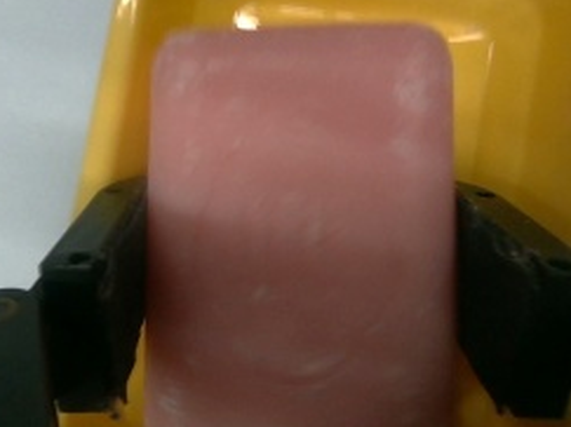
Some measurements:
What's the spatial distance between the yellow dish located at (x=569, y=41) and the surface at (x=203, y=392)?
Answer:
~3.4 inches
How far away does the surface at (x=518, y=97) sit from the point where this was shot?
Answer:
~4.2 inches
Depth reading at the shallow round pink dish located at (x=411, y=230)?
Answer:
no shallow round pink dish in view
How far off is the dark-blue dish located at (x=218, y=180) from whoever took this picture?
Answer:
not in the image
